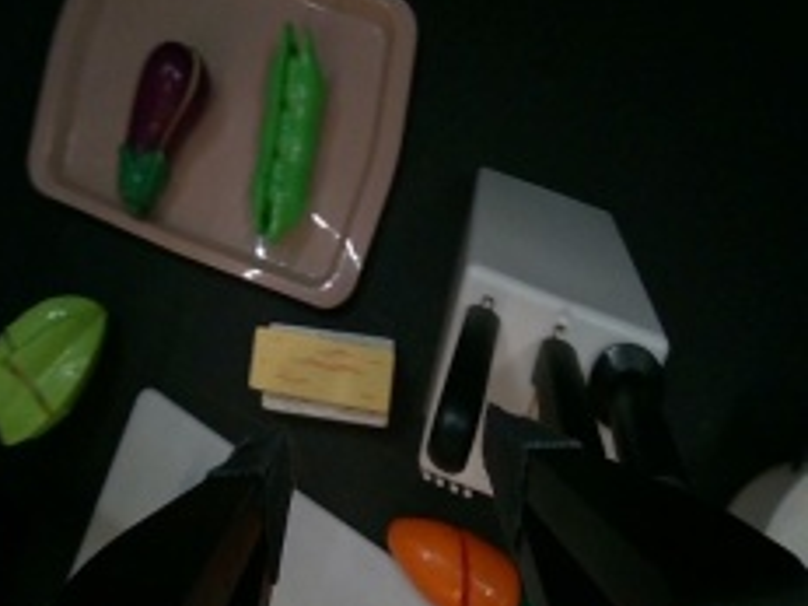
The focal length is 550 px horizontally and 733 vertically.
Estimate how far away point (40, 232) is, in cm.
36.1
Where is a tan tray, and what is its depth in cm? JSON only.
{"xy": [124, 19], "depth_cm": 35.7}
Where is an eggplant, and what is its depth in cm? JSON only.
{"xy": [152, 124], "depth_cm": 31.5}
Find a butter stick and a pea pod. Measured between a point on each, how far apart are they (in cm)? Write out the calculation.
Butter stick: at (320, 366), depth ≈ 29.9 cm
Pea pod: at (278, 127), depth ≈ 31.1 cm
Gap across the image ≈ 10.4 cm
Depth gap = 31.1 − 29.9 = 1.2 cm
Straight-line distance = √(gap across the image² + depth gap²) = √(10.4² + 1.2²) = 10.5 cm
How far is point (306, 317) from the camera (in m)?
0.33
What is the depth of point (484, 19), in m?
0.34
